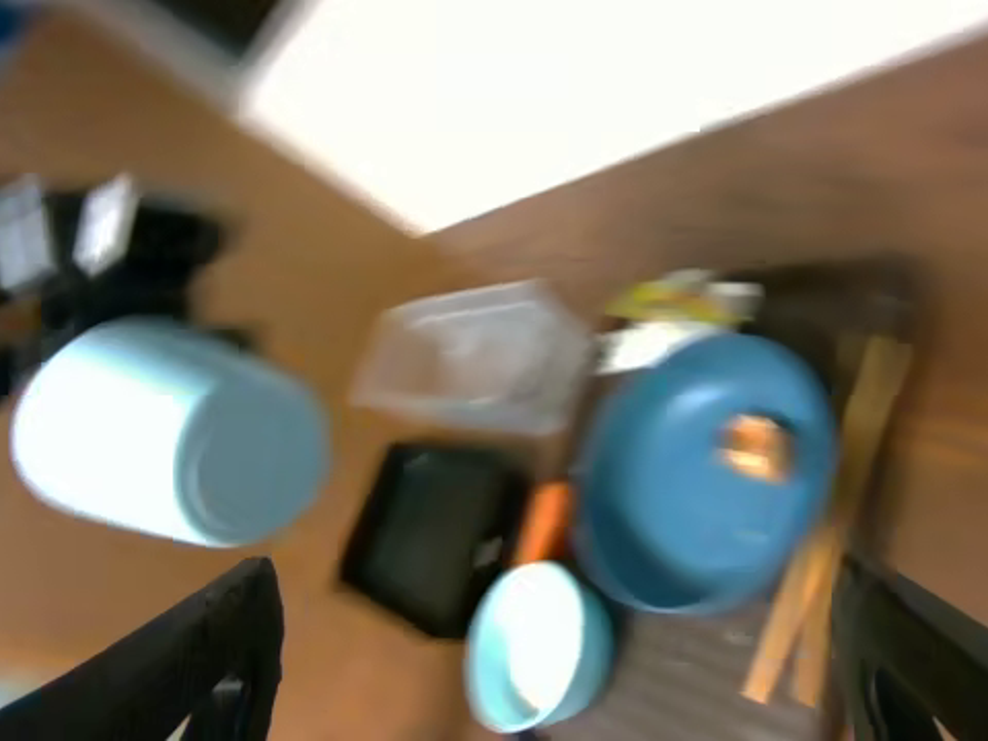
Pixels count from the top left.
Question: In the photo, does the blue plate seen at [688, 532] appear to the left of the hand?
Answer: no

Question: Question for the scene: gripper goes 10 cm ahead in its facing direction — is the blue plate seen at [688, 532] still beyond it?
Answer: yes

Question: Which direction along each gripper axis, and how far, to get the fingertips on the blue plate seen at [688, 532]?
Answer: right 9.1 cm, down 24.3 cm and forward 32.5 cm

